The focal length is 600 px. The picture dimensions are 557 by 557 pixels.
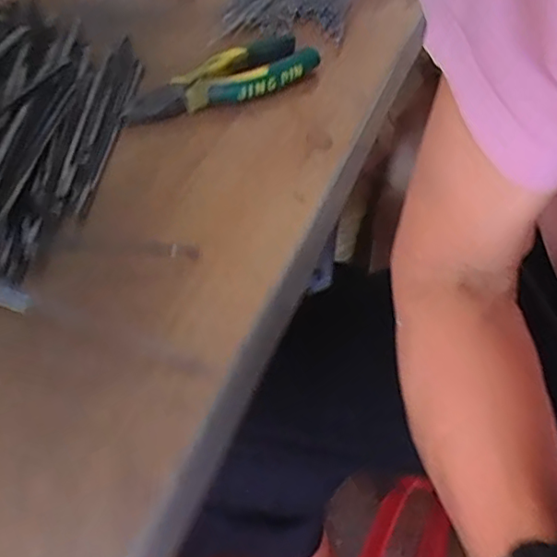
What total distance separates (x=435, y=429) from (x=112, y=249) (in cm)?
20.0

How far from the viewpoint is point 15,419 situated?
0.890 feet

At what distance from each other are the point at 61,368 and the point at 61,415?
0.99 inches

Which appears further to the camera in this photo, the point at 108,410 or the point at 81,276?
the point at 81,276

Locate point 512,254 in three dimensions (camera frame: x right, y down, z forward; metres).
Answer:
(0.117, -0.012, 0.297)

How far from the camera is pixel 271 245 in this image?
35.6 centimetres

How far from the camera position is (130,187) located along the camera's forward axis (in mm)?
382

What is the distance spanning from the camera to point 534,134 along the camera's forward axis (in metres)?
0.255

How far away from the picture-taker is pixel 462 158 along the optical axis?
0.285m

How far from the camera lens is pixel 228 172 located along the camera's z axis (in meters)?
0.402

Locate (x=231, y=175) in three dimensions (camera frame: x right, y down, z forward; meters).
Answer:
(-0.032, -0.069, 0.400)

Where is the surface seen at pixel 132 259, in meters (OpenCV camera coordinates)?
(-0.082, -0.011, 0.335)

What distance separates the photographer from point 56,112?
16.06 inches

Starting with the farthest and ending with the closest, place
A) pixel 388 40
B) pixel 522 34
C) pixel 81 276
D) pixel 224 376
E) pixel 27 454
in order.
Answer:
pixel 388 40 > pixel 81 276 > pixel 224 376 > pixel 27 454 > pixel 522 34

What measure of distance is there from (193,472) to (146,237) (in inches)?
5.79

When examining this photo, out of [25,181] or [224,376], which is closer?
[224,376]

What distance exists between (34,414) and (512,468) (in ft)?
0.693

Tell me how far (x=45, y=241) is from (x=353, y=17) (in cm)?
35.6

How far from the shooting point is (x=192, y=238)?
0.353 meters

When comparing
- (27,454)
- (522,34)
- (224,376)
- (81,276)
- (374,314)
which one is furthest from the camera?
(374,314)

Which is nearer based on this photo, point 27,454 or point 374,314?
point 27,454

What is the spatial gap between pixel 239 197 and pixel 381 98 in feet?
0.503

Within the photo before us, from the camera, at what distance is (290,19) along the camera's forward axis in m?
0.535
